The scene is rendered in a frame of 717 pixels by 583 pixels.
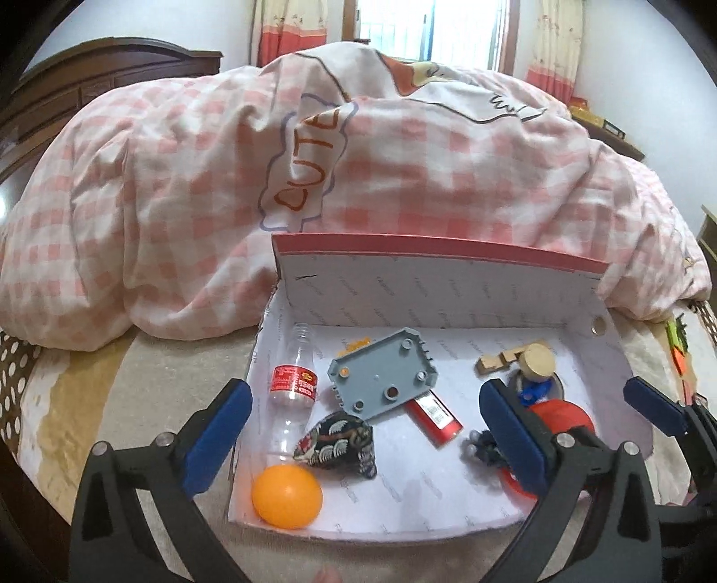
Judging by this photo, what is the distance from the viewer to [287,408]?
0.526 ft

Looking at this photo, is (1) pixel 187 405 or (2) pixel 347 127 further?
(2) pixel 347 127

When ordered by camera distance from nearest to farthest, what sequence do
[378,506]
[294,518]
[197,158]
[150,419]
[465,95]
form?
[294,518] → [378,506] → [150,419] → [197,158] → [465,95]

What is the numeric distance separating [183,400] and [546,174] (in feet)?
1.294

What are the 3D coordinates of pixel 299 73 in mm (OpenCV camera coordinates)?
(-66, -231, 203)

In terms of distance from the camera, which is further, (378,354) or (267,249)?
(267,249)

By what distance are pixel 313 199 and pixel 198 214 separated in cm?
11.5

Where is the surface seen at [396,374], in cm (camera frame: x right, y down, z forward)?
(2.1, 4.9, 17.7)

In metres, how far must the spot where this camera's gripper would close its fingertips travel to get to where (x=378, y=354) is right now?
0.054

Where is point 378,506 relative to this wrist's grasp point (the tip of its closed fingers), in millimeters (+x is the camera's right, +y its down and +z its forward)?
(9, 94, 6)

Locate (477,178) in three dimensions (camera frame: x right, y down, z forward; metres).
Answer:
(0.106, -0.114, 0.222)

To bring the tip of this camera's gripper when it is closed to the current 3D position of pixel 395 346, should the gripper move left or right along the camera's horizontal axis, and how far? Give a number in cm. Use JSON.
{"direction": "right", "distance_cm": 2.2}

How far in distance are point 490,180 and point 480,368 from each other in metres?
0.171

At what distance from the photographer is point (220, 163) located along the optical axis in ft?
0.671

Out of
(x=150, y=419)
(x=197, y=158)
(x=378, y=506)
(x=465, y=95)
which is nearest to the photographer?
(x=378, y=506)

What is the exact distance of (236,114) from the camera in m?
0.193

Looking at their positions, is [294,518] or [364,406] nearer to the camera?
[294,518]

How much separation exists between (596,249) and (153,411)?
0.470 metres

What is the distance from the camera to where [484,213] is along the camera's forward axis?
0.726 feet

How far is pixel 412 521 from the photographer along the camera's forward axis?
5.06 inches

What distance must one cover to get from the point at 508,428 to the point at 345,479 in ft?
0.381

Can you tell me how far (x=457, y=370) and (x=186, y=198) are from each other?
11.07 inches

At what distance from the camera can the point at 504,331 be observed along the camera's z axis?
22.4cm

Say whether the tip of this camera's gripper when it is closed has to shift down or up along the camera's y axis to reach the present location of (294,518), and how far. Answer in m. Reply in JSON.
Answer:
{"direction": "down", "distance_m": 0.082}

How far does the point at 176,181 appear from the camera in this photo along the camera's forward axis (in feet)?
0.636

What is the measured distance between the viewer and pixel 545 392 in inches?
6.73

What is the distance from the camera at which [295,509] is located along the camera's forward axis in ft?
0.366
